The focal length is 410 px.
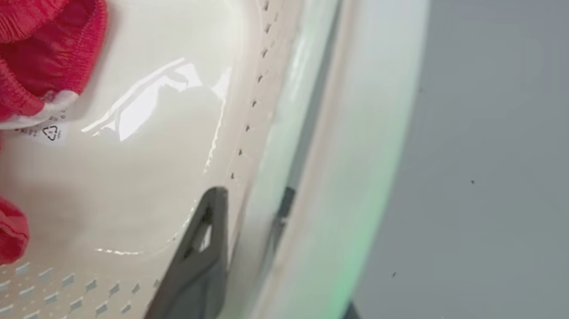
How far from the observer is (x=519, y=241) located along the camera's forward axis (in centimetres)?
28.8

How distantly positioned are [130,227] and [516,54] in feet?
0.928

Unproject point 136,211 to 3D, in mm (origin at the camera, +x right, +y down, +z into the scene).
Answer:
(-89, 31, 240)

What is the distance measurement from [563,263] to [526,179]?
0.060 metres

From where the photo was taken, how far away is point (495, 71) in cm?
30.1

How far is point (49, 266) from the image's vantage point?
216 millimetres

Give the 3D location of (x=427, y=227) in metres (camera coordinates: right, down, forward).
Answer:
(0.096, 0.046, 0.288)

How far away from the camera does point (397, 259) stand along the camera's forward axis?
0.284m

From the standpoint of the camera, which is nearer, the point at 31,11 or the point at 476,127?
the point at 31,11

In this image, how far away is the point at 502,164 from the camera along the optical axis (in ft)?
0.966

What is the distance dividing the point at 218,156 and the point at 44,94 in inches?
4.11

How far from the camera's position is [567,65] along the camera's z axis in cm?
30.3

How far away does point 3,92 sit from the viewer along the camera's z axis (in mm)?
201

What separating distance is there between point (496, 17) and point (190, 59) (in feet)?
0.707

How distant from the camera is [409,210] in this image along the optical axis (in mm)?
288

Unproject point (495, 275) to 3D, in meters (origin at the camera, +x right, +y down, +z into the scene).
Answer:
(0.140, 0.078, 0.285)

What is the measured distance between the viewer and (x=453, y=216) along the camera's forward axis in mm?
290

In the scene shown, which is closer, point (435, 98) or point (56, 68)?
point (56, 68)

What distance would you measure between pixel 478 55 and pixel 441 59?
2.6 centimetres

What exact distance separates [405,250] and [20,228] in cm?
23.7

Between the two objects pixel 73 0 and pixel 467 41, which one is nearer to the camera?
pixel 73 0
